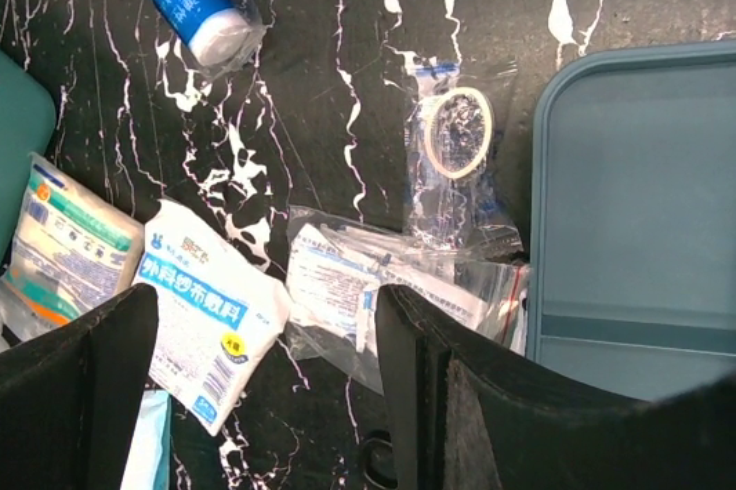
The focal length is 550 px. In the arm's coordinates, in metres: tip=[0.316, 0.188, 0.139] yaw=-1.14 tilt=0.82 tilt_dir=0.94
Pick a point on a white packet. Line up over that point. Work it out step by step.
White packet: pixel (225, 309)
Where the gripper would land: (387, 227)
Offset right in the image ≈ -0.079 m
Offset up in the image ≈ -0.048 m
Image right, in the arm's axes = (cos(yaw), sin(yaw)) = (cos(-1.14), sin(-1.14)) = (0.418, -0.909)
Image up, in the arm's axes = (-sin(yaw), cos(yaw)) = (0.909, 0.418)
Move = offset right × image right + offset up × image up = -0.079 × (0.418, -0.909) + (-0.048) × (0.909, 0.418) = (-0.077, 0.052) m
New position = tip + move = (0.316, 0.188) + (-0.077, 0.052) = (0.239, 0.240) m
Length of the move = √((-0.077)² + 0.052²) = 0.093 m
Already lined up (within 0.02 m)? 0.093 ≥ 0.02, so no
